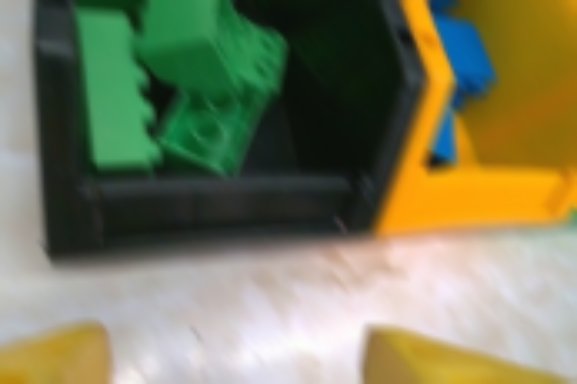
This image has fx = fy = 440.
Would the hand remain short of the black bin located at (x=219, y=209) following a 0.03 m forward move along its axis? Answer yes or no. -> Yes
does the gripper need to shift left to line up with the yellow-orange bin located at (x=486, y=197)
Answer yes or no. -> No
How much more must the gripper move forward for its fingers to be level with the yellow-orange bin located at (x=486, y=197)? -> 0.102 m
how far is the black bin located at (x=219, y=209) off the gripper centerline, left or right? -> 0.006 m left
